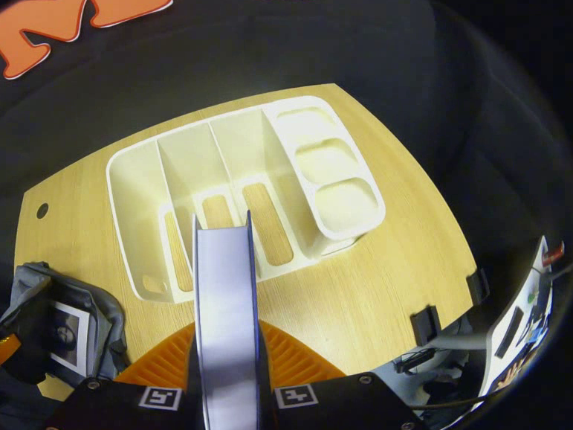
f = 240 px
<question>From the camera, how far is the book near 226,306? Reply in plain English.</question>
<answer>The book near 226,306 lies at roughly 11.4 centimetres from the camera.</answer>
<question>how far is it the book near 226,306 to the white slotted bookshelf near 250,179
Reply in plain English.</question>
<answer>In the real scene, the book near 226,306 and the white slotted bookshelf near 250,179 are separated by 36.1 centimetres, point to point.</answer>
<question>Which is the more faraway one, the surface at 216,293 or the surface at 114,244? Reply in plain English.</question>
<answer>Comparing the surface at 216,293 with the surface at 114,244, the object at greater depth is the surface at 114,244.</answer>
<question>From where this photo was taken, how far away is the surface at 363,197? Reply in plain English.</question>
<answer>The surface at 363,197 appears at a camera distance of 29.8 centimetres.</answer>
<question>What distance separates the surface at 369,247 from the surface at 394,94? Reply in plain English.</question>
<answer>The surface at 369,247 and the surface at 394,94 sit about 69.2 centimetres from each other.</answer>
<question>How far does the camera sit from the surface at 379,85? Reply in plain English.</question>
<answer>Along the camera's viewing axis, the surface at 379,85 is 64.7 centimetres out.</answer>
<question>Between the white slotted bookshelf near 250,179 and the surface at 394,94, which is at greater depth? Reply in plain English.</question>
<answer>When the white slotted bookshelf near 250,179 and the surface at 394,94 are compared by camera distance, the farther is the surface at 394,94.</answer>
